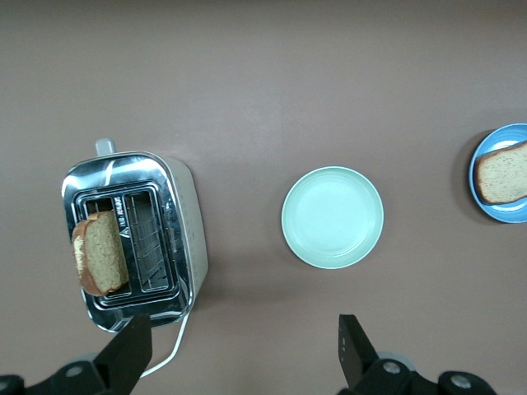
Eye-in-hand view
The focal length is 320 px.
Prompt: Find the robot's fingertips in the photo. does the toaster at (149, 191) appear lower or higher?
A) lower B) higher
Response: B) higher

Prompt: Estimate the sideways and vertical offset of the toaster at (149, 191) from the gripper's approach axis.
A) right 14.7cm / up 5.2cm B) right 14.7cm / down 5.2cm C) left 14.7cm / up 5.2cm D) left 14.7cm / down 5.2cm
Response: C) left 14.7cm / up 5.2cm

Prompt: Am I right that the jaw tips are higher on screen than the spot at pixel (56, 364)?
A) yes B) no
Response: A) yes

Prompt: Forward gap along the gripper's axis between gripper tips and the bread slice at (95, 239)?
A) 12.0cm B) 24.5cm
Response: B) 24.5cm

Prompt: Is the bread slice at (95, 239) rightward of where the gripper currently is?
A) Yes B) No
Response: B) No

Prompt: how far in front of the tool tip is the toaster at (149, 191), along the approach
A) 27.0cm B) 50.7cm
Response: A) 27.0cm

